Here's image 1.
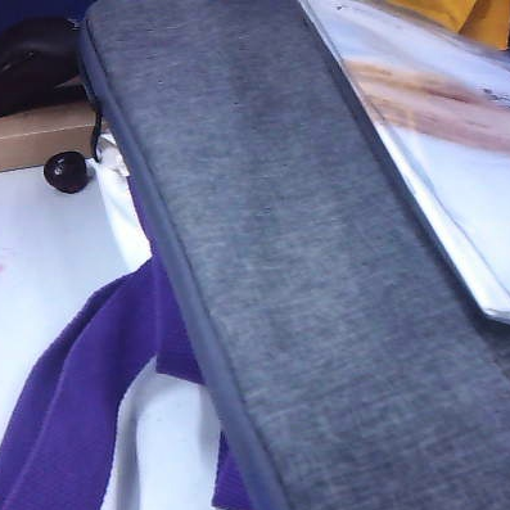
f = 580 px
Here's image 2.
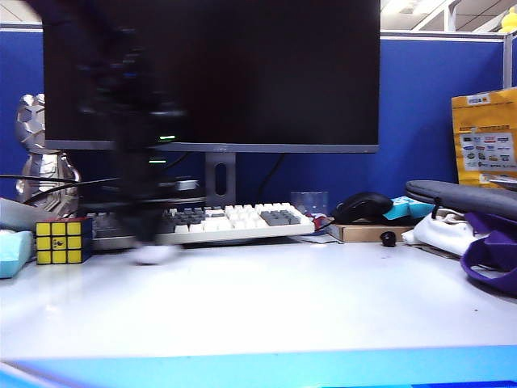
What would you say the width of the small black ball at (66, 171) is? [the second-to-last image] 30 mm.
